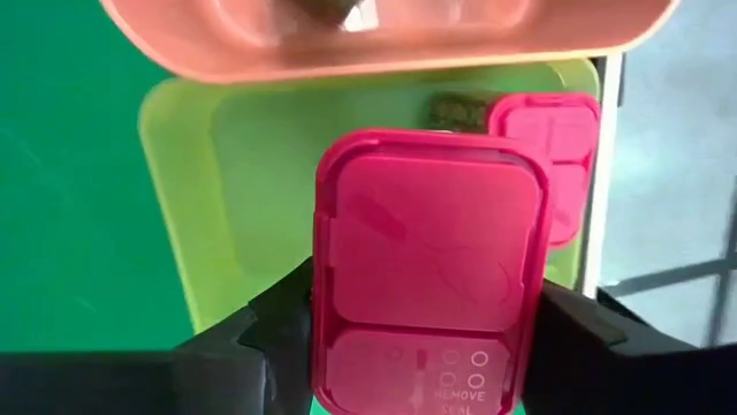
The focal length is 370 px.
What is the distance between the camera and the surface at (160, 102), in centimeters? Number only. 14
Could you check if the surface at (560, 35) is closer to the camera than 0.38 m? Yes.
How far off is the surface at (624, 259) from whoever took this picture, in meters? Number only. 1.34
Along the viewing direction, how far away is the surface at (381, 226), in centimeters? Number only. 7
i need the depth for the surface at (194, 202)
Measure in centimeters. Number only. 18
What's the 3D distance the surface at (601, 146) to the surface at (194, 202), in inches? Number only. 9
